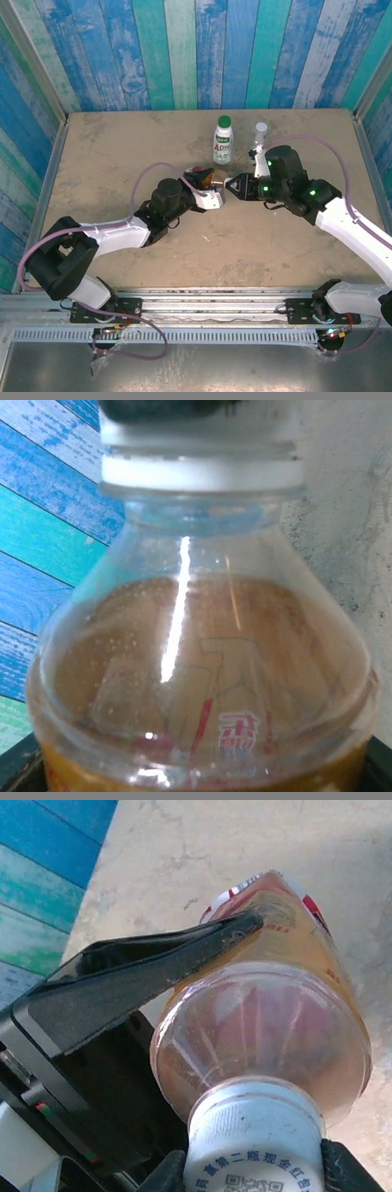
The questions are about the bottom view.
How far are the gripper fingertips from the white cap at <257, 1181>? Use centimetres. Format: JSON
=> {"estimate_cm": 1.4}
